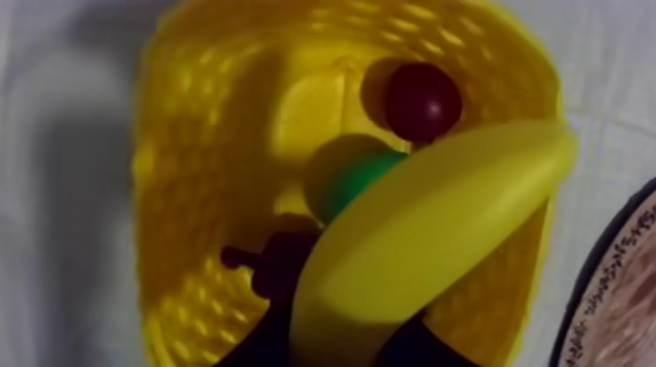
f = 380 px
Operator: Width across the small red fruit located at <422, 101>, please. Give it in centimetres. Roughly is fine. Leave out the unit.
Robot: 4
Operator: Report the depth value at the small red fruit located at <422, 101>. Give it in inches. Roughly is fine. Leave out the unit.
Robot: 8
